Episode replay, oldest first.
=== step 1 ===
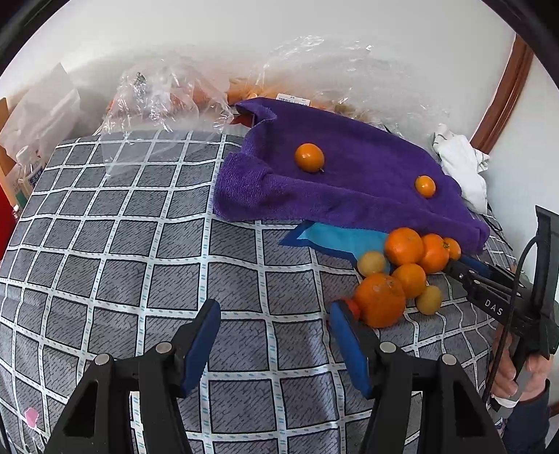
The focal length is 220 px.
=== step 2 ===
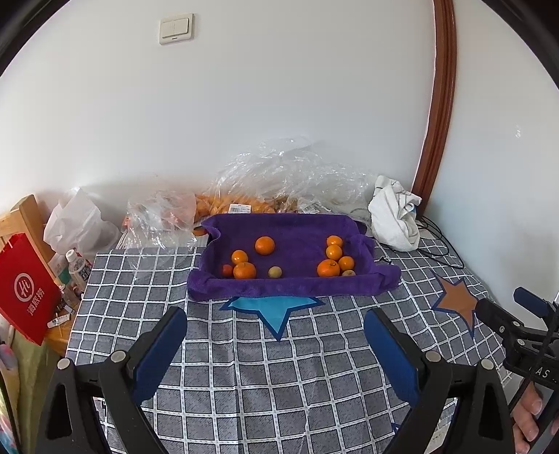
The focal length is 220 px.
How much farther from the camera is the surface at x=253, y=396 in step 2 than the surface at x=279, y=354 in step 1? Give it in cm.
10.7 centimetres

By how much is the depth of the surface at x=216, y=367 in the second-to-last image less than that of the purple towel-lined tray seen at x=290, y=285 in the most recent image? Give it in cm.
25.8 centimetres

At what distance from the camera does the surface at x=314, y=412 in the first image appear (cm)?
Approximately 9.7 centimetres

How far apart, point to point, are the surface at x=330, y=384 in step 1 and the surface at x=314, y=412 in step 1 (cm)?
Approximately 2.1 centimetres

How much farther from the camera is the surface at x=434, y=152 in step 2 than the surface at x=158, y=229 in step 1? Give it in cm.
44.8 centimetres

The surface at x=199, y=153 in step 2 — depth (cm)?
Approximately 56.1 centimetres

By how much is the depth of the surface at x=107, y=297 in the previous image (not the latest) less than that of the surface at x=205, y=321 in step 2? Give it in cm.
20.6 centimetres

